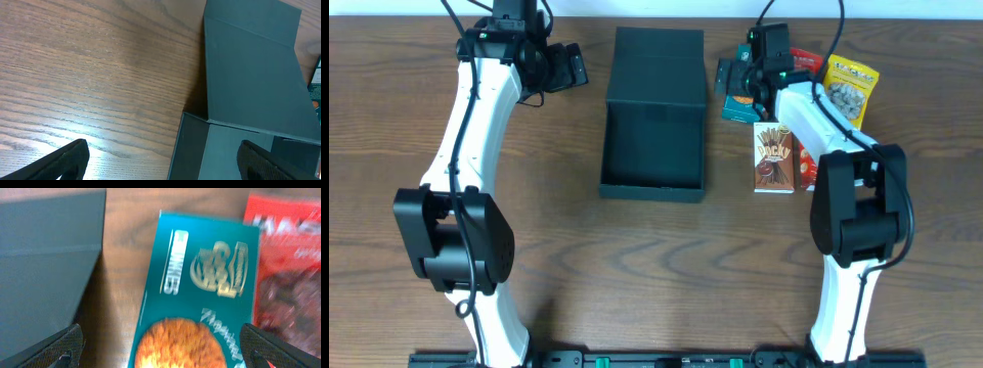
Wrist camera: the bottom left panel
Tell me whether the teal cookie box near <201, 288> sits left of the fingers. no
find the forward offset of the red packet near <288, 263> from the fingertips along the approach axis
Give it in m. It's 0.050 m.
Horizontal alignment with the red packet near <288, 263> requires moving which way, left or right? Easy: right.
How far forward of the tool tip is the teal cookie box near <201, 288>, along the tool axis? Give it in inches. 1.2 in along the approach axis.
